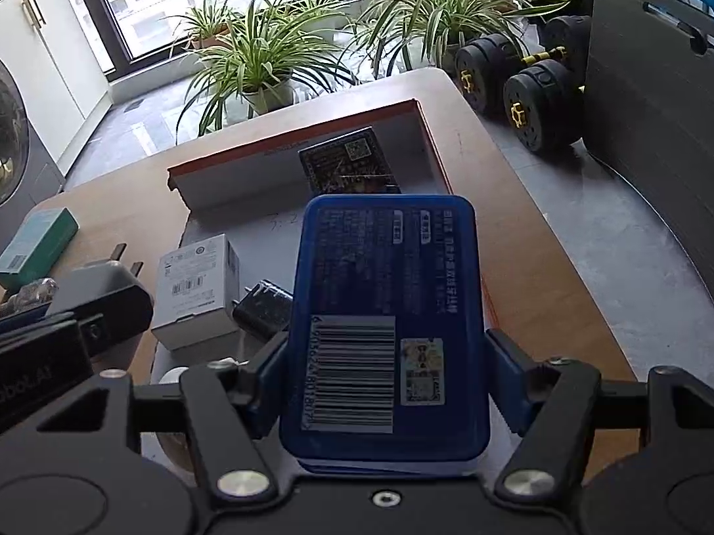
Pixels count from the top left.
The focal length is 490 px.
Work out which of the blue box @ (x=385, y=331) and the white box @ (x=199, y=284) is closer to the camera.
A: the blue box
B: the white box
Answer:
A
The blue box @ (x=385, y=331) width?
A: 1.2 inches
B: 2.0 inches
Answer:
B
